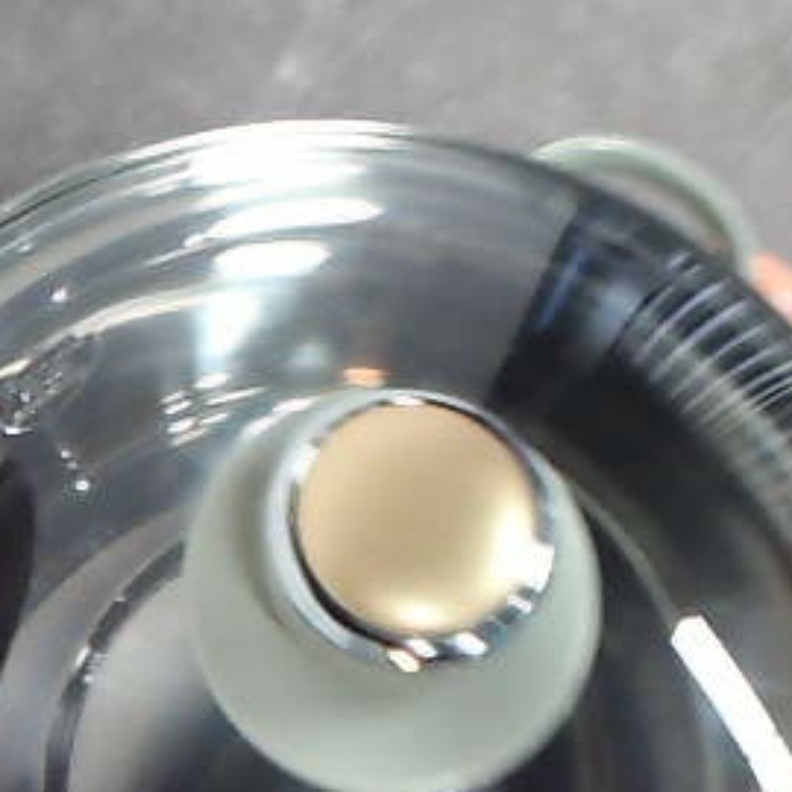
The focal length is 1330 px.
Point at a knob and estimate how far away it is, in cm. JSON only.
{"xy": [418, 535], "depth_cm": 20.9}
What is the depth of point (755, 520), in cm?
32.3
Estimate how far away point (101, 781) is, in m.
0.342
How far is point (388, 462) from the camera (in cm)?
21.7
